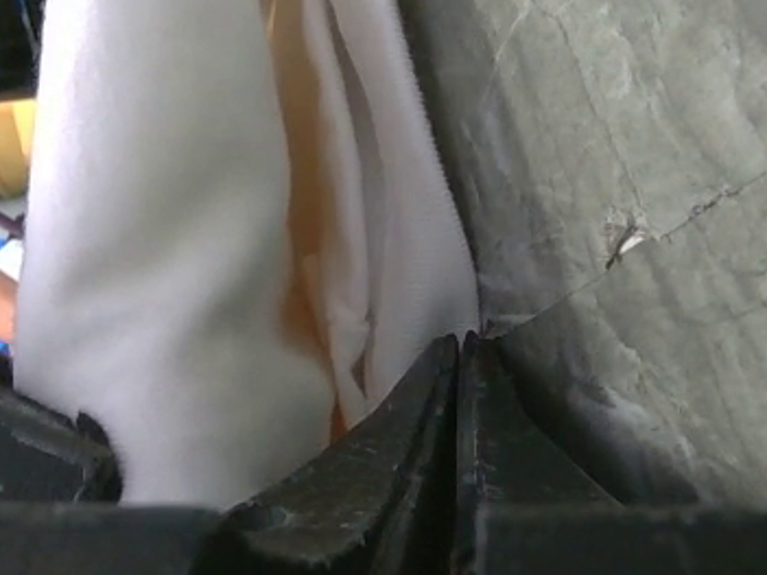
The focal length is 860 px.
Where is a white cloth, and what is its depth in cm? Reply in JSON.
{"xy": [245, 250], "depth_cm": 11.3}
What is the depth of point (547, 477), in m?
0.087
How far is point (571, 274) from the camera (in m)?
0.112
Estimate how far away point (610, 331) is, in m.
0.106
